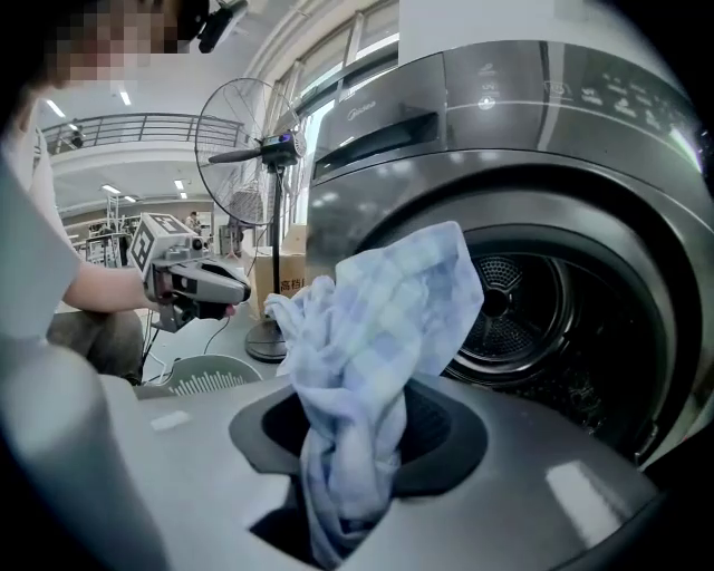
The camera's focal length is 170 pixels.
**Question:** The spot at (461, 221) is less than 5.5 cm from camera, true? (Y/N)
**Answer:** N

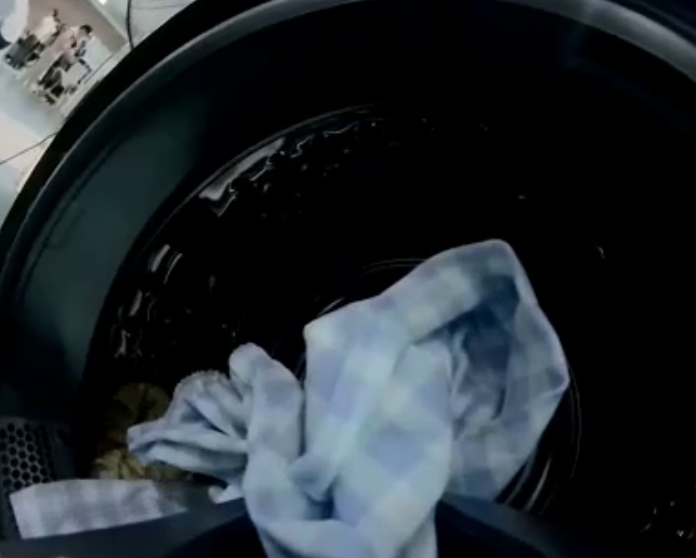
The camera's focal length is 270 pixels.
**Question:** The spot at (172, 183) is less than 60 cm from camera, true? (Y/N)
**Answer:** Y

